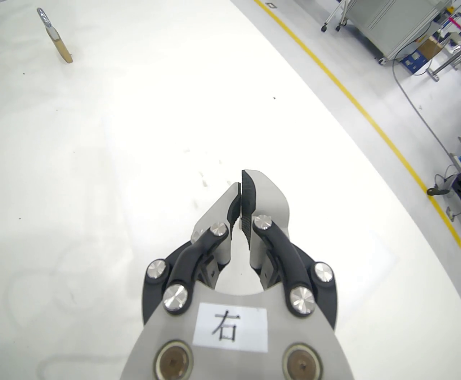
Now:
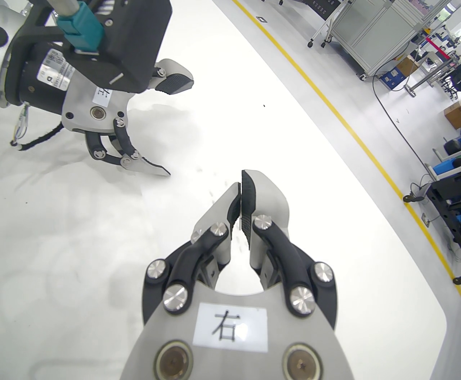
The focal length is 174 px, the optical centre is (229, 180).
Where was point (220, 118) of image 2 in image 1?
[223, 113]
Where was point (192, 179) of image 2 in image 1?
[192, 182]
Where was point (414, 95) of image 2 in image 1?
[437, 79]
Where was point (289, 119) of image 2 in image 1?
[301, 110]
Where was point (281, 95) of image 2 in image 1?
[291, 83]
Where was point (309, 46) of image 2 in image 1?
[322, 30]
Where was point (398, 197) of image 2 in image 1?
[421, 190]
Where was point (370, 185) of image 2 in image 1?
[390, 177]
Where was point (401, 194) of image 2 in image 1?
[425, 187]
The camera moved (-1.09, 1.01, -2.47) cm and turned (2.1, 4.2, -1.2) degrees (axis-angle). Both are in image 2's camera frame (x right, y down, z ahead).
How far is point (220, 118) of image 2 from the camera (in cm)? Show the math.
Match in image 1: (223, 113)
Lens distortion: small
With the camera's turn undone = (223, 113) rotated by (-2.1, -4.2, 1.2) degrees = (212, 120)
Parallax in x = 212 - 220 = -8 px, too small to triangulate
Estimated depth ≈ 26.9 cm
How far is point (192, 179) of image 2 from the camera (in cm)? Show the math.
Match in image 1: (192, 182)
Lens distortion: small
With the camera's turn undone = (192, 182) rotated by (-2.1, -4.2, 1.2) degrees = (178, 188)
Parallax in x = 178 - 192 = -14 px
Pixels from centre = 178 - 229 = -51 px
Depth = (focal length * move right - pixels from centre * move ahead) / parallax = (174 * (-1.09) - (-51) * (-2.47)) / (-14) = (-189.66 - 125.97) / (-14) = -315.63 / (-14) = 22.5 cm
